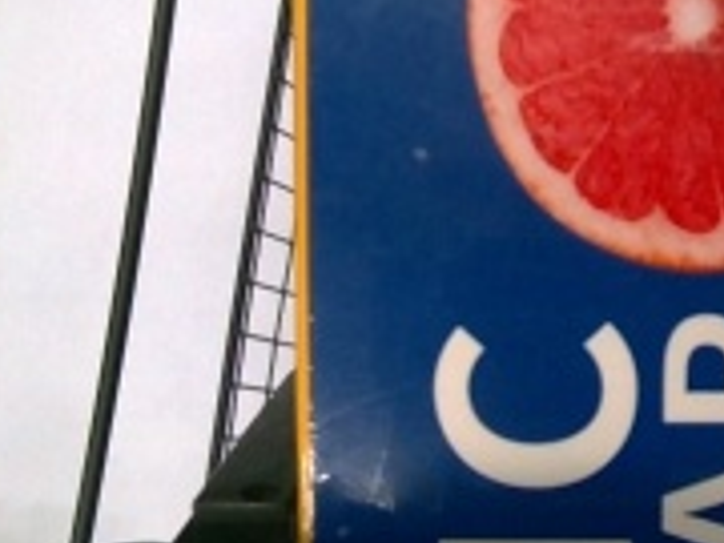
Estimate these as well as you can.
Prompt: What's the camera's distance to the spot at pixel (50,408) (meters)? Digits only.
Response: 0.354

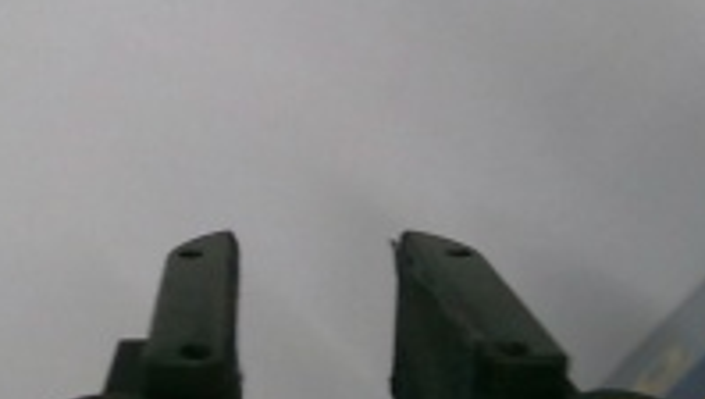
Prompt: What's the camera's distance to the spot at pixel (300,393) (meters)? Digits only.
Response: 0.163

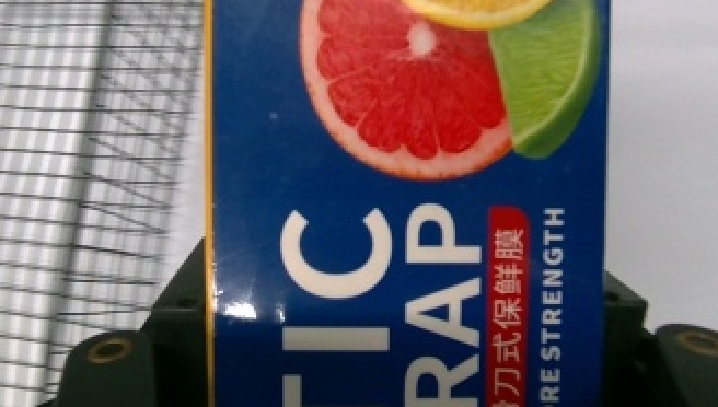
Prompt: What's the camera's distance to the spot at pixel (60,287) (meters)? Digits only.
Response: 0.251

